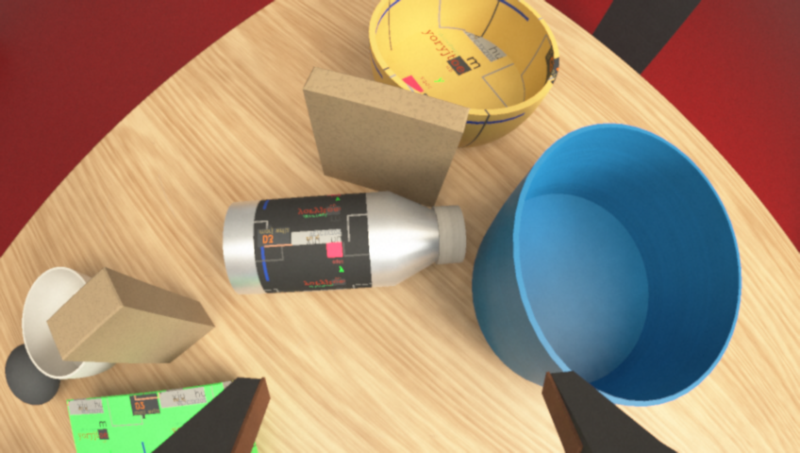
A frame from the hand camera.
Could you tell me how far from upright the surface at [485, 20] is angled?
~10°
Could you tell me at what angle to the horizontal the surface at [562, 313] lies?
~0°
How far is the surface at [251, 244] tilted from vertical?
~77°
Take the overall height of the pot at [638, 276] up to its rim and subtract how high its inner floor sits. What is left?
~7.9 cm
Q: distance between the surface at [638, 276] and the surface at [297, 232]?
~20.7 cm
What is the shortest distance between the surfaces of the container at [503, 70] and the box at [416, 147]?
~2.2 cm
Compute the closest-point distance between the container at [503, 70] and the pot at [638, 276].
~3.2 cm
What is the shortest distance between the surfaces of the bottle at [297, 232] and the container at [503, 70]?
~4.2 cm
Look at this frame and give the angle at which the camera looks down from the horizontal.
~72°
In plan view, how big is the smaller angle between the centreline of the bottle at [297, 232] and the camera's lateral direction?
~5°
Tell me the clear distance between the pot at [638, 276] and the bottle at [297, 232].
~0.9 cm
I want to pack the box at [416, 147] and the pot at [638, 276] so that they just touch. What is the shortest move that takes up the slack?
~3.1 cm
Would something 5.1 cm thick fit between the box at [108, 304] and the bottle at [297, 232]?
No
